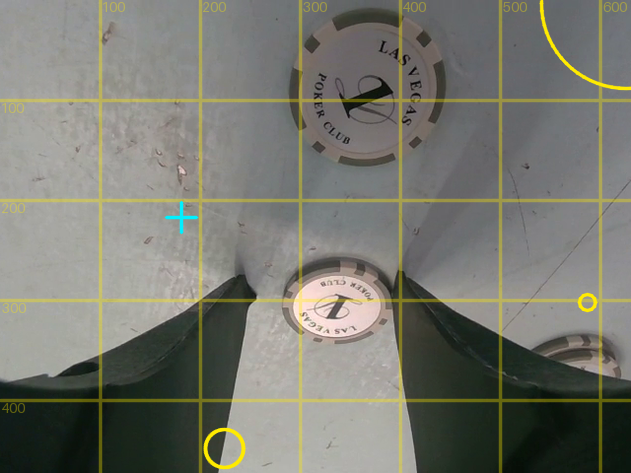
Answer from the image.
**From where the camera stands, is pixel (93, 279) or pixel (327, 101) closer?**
Pixel (327, 101).

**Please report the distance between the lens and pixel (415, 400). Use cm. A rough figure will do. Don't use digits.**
Twelve centimetres.

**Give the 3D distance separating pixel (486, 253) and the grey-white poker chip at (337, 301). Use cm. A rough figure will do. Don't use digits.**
Five centimetres.

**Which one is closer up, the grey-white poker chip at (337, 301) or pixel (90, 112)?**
Pixel (90, 112).

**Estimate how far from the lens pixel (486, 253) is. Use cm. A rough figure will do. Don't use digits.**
Fourteen centimetres.

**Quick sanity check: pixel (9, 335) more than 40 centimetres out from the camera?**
No.

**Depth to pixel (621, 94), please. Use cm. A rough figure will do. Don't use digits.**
Eleven centimetres.

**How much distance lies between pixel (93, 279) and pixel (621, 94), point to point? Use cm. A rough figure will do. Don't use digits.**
Seventeen centimetres.

